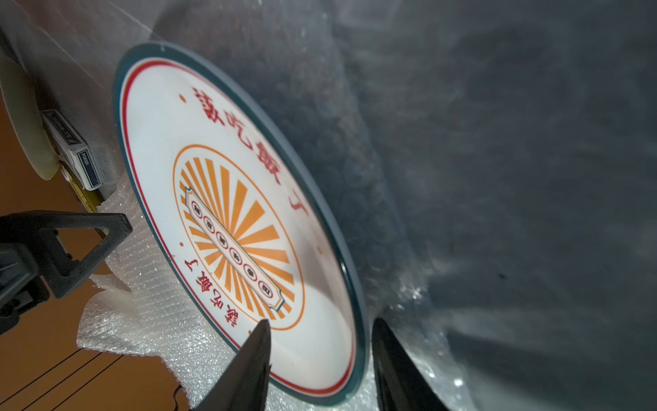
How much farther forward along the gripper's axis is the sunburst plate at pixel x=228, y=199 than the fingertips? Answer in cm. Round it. 5 centimeters
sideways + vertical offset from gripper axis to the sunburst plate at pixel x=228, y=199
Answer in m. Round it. left: 0.05 meters, up: 0.03 meters
